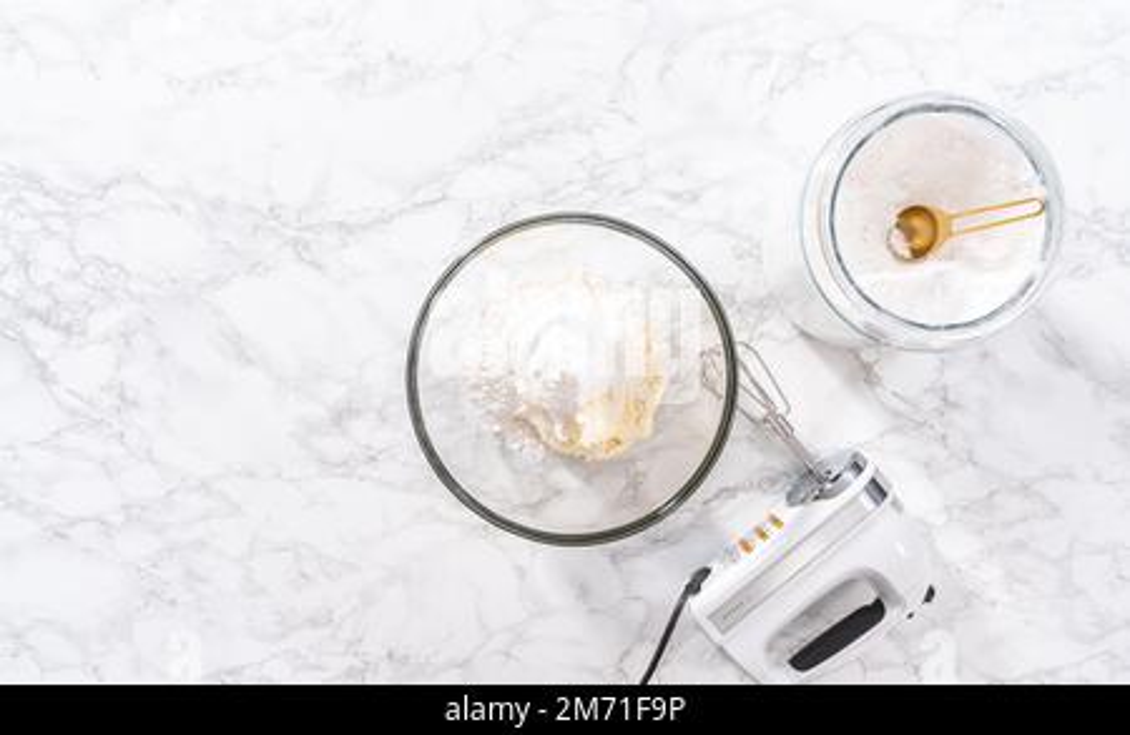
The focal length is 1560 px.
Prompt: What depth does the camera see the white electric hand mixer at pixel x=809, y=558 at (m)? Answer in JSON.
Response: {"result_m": 1.071}

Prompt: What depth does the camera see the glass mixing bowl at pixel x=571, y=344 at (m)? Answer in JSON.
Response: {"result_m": 1.063}

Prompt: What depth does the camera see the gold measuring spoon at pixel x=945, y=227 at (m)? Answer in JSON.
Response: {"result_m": 1.027}

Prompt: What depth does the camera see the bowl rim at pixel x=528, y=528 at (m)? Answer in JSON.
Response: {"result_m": 1.095}

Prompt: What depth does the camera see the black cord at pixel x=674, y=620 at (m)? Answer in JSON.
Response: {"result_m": 1.158}

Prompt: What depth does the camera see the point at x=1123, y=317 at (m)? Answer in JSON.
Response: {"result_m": 1.155}

